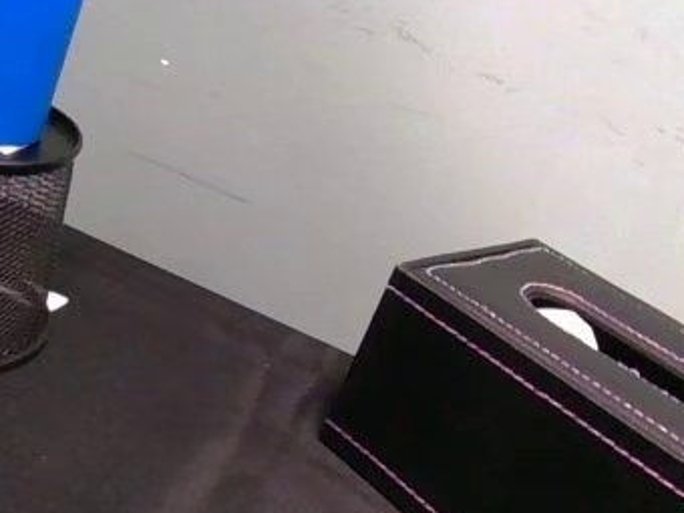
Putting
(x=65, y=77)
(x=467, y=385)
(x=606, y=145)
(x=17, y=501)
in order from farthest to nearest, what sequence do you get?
(x=65, y=77) > (x=606, y=145) > (x=467, y=385) > (x=17, y=501)

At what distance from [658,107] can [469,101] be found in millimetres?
136

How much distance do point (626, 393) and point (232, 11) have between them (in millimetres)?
491

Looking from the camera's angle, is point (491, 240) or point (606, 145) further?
point (491, 240)

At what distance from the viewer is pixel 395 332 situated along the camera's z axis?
0.335m

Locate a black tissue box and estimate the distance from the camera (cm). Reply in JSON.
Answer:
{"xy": [580, 485], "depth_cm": 29.3}

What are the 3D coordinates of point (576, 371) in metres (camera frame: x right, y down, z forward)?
(0.086, 0.043, 0.301)

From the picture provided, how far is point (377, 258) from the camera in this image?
2.334 ft

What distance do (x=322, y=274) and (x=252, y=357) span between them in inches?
12.74

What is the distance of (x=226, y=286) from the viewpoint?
76.1 centimetres

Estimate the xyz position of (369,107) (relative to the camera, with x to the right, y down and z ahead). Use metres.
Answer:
(0.021, -0.122, 0.668)

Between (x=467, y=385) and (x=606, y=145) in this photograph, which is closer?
(x=467, y=385)

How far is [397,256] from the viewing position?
70.6 cm

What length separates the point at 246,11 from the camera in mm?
667

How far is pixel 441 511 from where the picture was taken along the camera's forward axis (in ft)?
1.088

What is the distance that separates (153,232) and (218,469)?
0.473 metres

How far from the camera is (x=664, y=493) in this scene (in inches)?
10.82

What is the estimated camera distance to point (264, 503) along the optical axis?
31.5 cm
